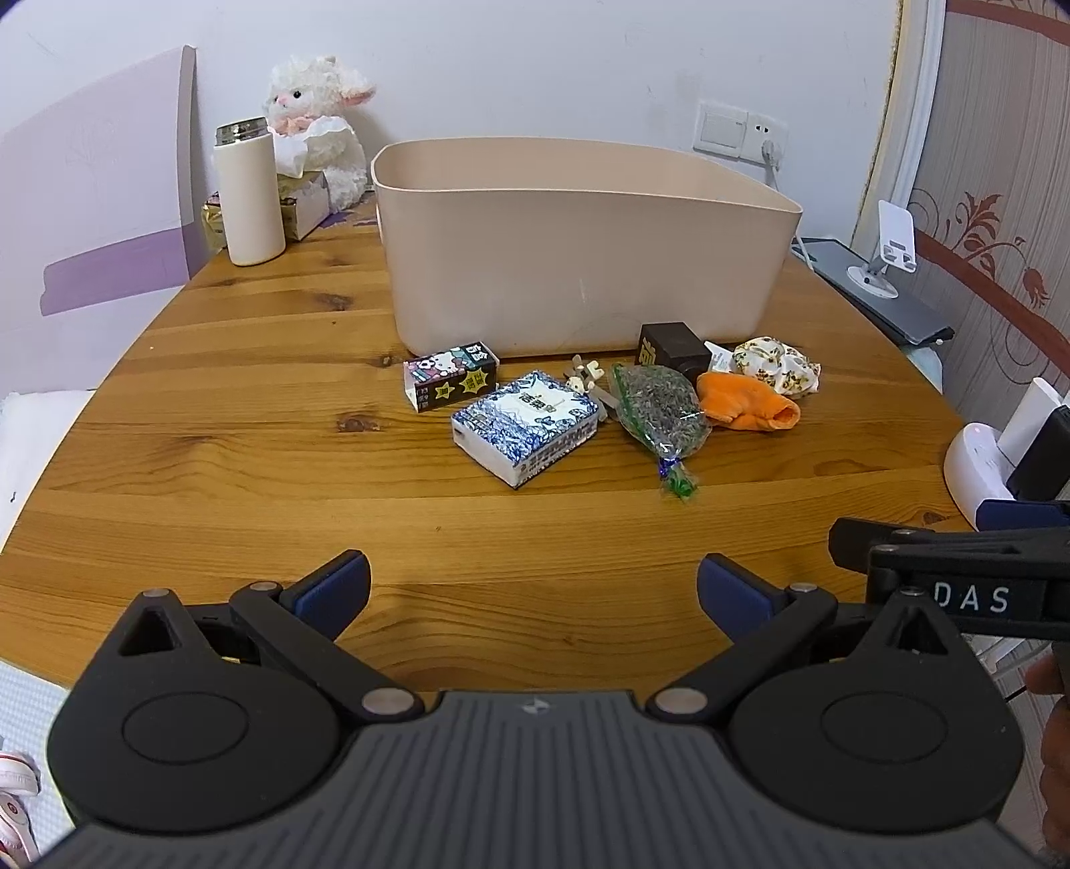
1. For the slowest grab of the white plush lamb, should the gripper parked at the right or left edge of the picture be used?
right
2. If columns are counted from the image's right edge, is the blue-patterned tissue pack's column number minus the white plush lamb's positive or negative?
negative
